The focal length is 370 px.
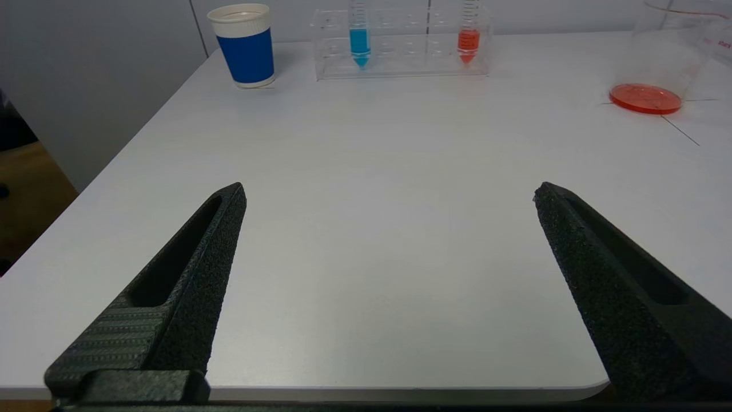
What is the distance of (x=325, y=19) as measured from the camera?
1.993ft

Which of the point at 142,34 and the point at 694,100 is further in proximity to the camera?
the point at 142,34

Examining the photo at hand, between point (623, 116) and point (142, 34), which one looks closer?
point (623, 116)

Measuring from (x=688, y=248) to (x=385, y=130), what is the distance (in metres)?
0.279

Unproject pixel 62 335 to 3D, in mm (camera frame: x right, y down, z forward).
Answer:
(-193, 85, 235)

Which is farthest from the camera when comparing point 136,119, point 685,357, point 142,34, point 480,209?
point 136,119

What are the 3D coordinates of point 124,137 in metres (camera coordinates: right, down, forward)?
(-0.528, -0.147, 0.815)

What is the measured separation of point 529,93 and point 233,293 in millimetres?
416

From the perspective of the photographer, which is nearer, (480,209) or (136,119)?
(480,209)

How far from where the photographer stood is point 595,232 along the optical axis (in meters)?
0.096

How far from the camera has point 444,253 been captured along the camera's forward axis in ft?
0.891

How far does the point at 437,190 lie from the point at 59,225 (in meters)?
0.329

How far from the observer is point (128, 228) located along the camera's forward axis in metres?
0.309

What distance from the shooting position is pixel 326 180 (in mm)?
345

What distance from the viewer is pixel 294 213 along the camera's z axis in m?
0.313

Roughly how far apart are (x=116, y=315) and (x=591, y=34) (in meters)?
0.785

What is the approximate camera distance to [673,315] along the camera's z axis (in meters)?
0.071

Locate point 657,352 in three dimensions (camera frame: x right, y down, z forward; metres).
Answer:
(0.056, 0.028, 0.069)

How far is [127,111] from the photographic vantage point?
2.536ft

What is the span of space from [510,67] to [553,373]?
0.451m

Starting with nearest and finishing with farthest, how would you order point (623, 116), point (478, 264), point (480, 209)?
point (478, 264)
point (480, 209)
point (623, 116)

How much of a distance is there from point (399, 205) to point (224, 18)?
1.234ft

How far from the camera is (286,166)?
14.38 inches
